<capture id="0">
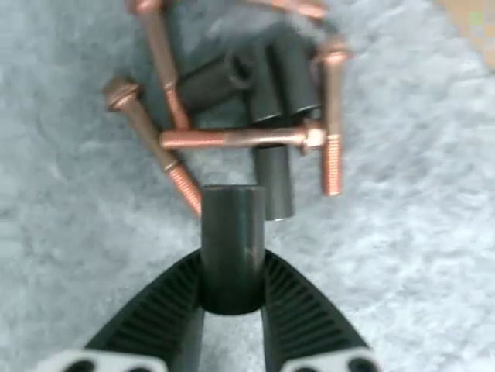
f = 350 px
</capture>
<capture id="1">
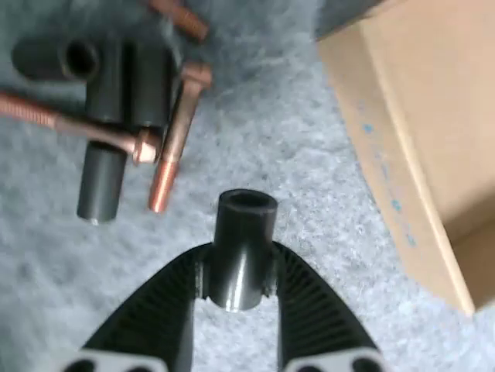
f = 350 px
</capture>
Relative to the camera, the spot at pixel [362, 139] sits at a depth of 6.9 in.
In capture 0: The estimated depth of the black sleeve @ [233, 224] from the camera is 4.1 in.
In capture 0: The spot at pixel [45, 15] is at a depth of 6.4 in.
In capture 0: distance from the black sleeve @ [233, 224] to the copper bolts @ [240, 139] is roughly 2.6 in
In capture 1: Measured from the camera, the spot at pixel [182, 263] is 4.4 in away.
